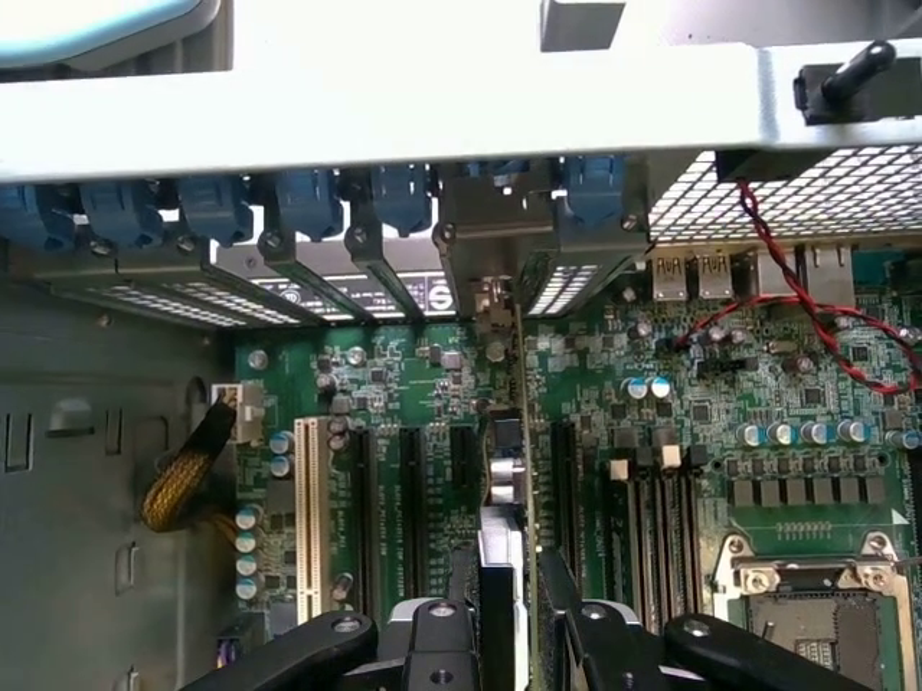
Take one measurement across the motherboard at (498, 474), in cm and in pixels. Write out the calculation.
True size ≈ 27.6 cm
Opposite edges: (237, 457), (912, 502)
Apparent size = √((912 − 237)² + (502 − 457)²) = 676 px
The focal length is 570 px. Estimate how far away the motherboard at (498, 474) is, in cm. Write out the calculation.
Distance = focal length × true size ÷ apparent size = 570 × 27.6 ÷ 676 = 23.3 cm
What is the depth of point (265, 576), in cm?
23.1
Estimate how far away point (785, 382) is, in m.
0.232
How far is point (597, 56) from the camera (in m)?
0.088
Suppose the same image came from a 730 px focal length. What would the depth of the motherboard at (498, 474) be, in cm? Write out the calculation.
Distance = focal length × true size ÷ apparent size = 730 × 27.6 ÷ 676 = 29.8 cm
